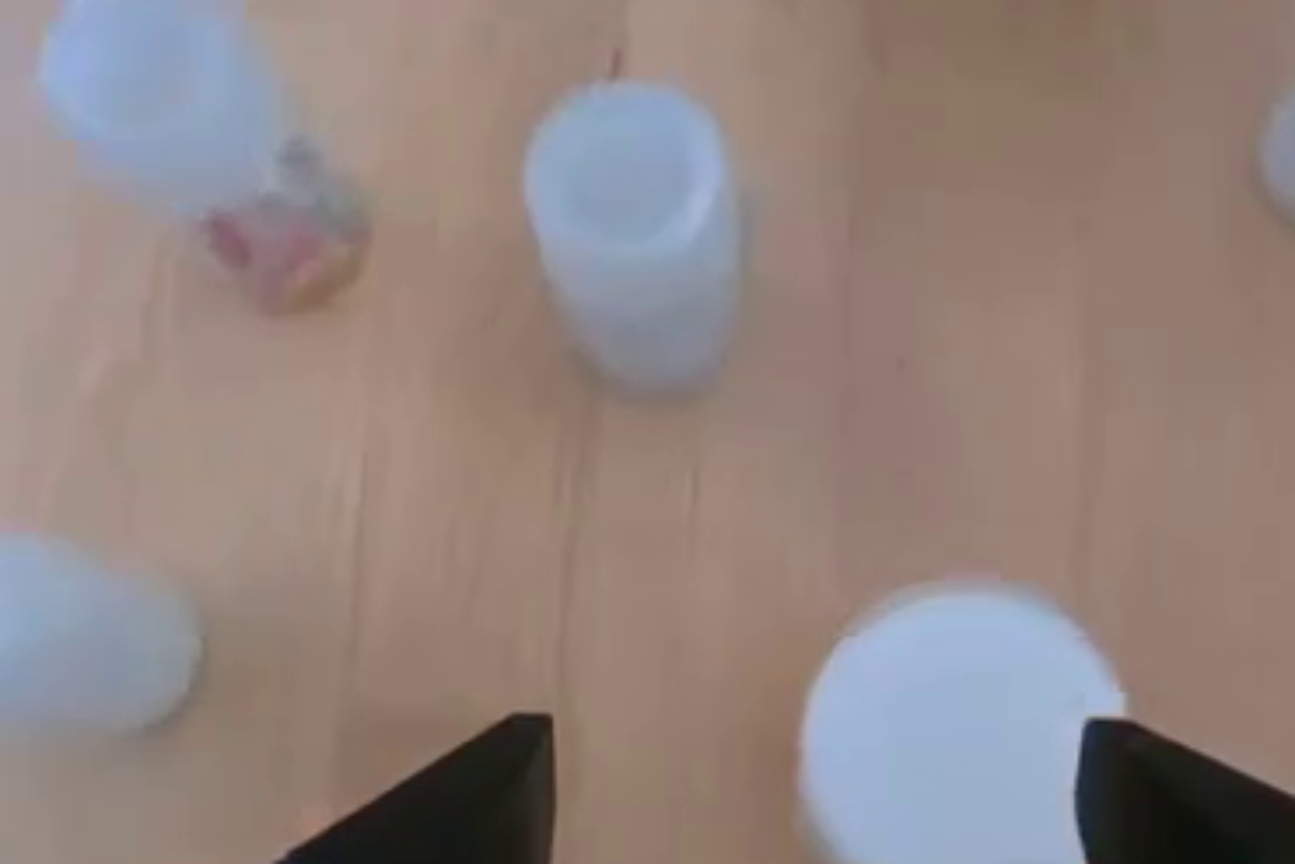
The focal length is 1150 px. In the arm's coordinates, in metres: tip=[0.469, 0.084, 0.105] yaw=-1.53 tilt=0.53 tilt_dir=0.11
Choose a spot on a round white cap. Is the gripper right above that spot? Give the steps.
Round white cap: pixel (964, 753)
Spot straight below the gripper: (807, 797)
Offset right in the image: about 0.021 m
Offset up in the image: about 0.005 m
Image right, in the arm's axes = (cos(yaw), sin(yaw)) = (cos(-1.53), sin(-1.53)) = (0.041, -0.999)
Image up, in the arm's axes = (-sin(yaw), cos(yaw)) = (0.999, 0.041)
Move = offset right * image right + offset up * image up = 0.021 * (0.041, -0.999) + 0.005 * (0.999, 0.041) = (0.006, -0.021) m
New position = tip + move = (0.469, 0.084) + (0.006, -0.021) = (0.475, 0.063) m
Distance to move = sqrt(0.006^2 + (-0.021)^2) = 0.022 m
Lined up (within 0.02 m)? 0.022 >= 0.02, so no
